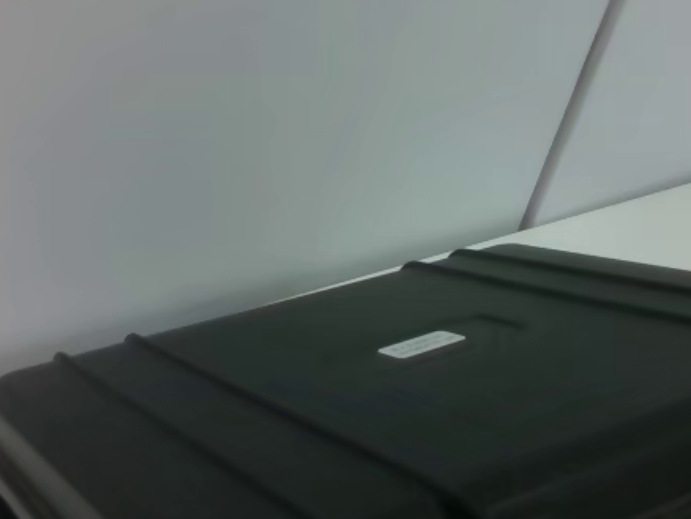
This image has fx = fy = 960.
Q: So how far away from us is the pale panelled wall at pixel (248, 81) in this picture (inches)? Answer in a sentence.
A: The pale panelled wall at pixel (248, 81) appears at a camera distance of 18.5 in.
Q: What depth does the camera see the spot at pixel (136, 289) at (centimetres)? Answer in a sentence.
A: The z-distance from the camera to the spot at pixel (136, 289) is 53.5 cm.
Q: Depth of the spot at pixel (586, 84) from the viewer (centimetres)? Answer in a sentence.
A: Measured from the camera, the spot at pixel (586, 84) is 59.8 cm away.
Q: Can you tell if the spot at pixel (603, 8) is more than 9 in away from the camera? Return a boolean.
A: True
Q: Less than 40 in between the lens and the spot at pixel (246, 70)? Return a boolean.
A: True
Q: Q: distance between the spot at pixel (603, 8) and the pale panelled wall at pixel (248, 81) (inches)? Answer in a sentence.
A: Measured in 3D, the distance from the spot at pixel (603, 8) to the pale panelled wall at pixel (248, 81) is 8.6 in.
